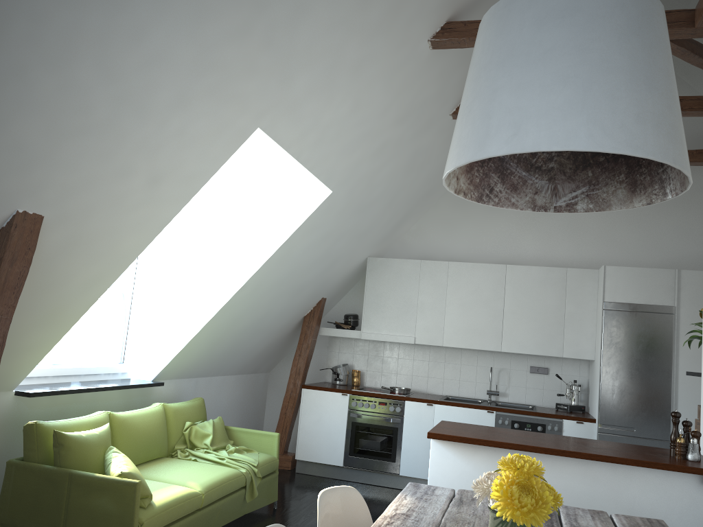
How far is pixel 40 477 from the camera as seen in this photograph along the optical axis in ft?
10.9

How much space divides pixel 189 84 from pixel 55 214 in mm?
865

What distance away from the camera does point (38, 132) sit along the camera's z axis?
241 cm

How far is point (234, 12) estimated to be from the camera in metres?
2.69

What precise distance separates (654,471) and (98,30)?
11.7 feet

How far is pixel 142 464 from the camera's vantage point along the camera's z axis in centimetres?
421

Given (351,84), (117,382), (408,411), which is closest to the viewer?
(351,84)

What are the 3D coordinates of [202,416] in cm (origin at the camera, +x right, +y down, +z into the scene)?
(-125, 129, 510)

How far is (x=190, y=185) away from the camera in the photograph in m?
3.40

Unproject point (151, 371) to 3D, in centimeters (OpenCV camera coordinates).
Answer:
(-165, 89, 502)

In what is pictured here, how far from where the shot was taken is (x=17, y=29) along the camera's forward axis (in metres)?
2.05

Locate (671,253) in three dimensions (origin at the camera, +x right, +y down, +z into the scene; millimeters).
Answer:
(3355, -104, 6378)

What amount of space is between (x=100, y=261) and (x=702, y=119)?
20.3 ft

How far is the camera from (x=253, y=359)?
654cm

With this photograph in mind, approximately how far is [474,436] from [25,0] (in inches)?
126

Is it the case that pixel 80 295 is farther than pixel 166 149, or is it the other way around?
pixel 80 295

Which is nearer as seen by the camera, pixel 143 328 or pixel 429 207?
pixel 143 328

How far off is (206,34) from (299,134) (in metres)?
1.23

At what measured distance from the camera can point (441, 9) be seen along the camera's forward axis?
3957 millimetres

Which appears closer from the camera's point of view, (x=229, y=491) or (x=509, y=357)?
(x=229, y=491)

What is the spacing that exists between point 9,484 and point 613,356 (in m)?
4.91

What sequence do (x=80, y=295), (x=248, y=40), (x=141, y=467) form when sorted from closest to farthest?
(x=248, y=40) < (x=80, y=295) < (x=141, y=467)

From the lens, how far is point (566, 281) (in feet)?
20.3
